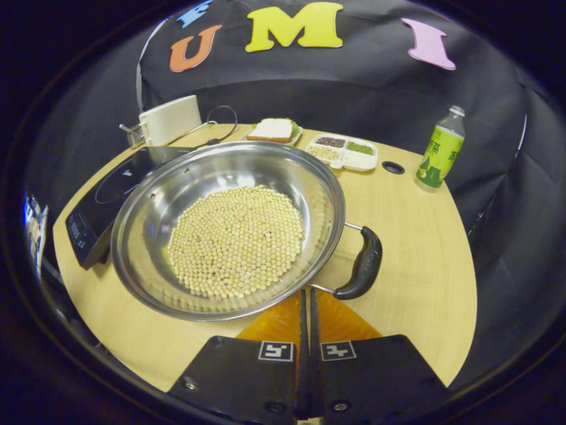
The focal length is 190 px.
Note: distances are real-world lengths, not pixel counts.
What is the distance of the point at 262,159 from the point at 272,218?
9.9 centimetres

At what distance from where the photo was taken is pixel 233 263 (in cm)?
19.3

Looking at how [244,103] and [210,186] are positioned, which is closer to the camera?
[210,186]

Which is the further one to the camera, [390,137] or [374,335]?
[390,137]

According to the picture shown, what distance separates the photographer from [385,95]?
436mm

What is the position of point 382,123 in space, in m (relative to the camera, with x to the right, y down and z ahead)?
(0.324, -0.349, 0.511)

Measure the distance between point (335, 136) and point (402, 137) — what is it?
28.3cm

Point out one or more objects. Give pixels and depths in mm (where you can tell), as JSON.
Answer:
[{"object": "wooden table", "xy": [427, 260], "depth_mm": 191}, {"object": "sandwich plate", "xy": [297, 136], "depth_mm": 461}, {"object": "green bottle", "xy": [441, 150], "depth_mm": 234}, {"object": "steel pot", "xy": [150, 236], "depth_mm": 203}, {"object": "black induction cooktop", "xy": [103, 192]}, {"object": "partitioned tray", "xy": [344, 153], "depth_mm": 382}]

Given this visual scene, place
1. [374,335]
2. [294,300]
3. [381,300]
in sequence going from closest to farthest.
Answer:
[374,335] < [294,300] < [381,300]

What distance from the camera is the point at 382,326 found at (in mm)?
142

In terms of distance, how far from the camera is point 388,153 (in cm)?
42.3

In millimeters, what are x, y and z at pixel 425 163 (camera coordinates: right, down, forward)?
(271, -110, 278)

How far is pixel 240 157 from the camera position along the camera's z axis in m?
0.27

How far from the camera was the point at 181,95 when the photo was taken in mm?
622

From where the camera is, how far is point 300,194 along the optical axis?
23.7 centimetres

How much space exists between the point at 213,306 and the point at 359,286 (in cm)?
12.7

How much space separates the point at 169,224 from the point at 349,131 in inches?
24.62

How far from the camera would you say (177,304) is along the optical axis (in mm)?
131
